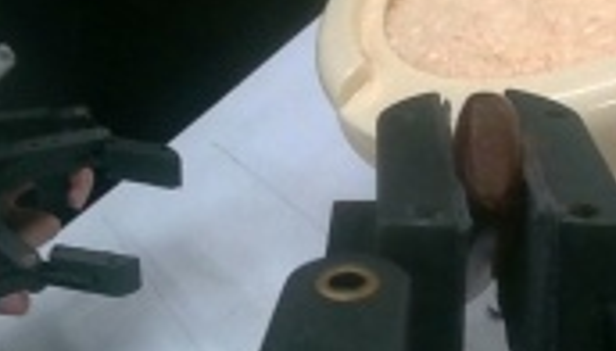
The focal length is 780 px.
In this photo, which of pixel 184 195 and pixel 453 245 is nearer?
pixel 453 245

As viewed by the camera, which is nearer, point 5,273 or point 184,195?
point 5,273

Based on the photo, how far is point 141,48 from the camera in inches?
51.36

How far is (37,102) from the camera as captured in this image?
126.2cm

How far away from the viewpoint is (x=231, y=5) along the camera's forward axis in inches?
53.05

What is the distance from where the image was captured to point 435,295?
0.263ft

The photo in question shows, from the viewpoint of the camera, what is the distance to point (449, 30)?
0.814 ft

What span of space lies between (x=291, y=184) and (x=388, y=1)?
23.5cm

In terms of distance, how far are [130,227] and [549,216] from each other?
51.5cm

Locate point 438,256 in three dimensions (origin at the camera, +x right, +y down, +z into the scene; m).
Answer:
(0.014, 0.008, 0.079)

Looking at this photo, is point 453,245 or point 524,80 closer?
point 453,245

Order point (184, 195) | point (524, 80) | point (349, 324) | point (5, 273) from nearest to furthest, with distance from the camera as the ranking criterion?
1. point (349, 324)
2. point (524, 80)
3. point (5, 273)
4. point (184, 195)

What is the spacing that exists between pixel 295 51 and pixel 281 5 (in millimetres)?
791

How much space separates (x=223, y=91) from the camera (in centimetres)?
139.7

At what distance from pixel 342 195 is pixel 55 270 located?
0.16m

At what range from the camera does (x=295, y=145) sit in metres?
0.53

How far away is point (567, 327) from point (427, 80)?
0.15 meters

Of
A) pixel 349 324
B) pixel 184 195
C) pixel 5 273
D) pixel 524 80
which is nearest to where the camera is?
pixel 349 324

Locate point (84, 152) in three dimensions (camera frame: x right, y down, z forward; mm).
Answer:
(-115, -13, 426)

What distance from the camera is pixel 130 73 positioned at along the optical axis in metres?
1.31

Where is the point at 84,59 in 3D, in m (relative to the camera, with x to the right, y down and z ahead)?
(-0.348, -0.186, 1.270)

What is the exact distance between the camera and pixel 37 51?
123.5 cm

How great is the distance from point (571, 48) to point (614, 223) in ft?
0.53
